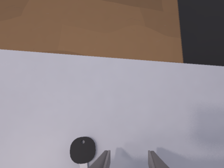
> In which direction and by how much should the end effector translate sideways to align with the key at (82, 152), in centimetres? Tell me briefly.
5.0 cm to the left, approximately.
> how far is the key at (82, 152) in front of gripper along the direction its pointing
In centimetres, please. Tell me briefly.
About 1.5 cm, forward only.
